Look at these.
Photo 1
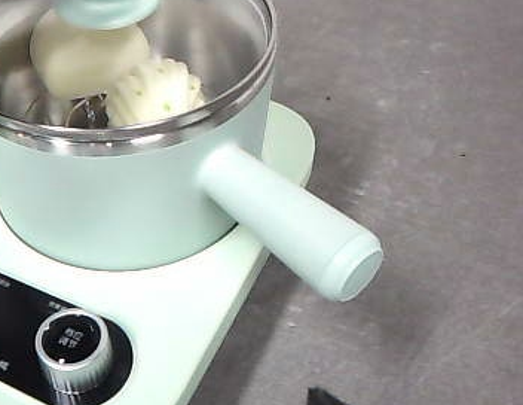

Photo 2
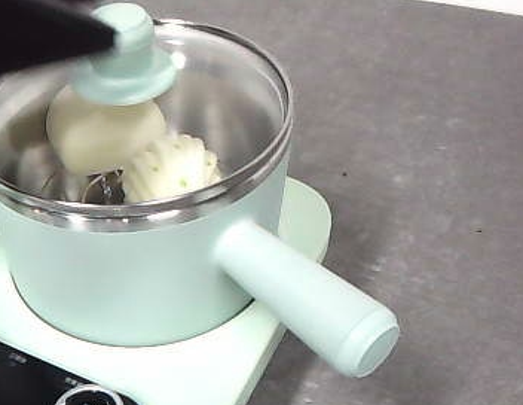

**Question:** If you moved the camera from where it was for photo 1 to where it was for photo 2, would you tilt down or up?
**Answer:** Up.

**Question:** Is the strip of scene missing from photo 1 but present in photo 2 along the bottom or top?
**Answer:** Top.

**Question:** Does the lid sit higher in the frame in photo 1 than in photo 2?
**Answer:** Yes.

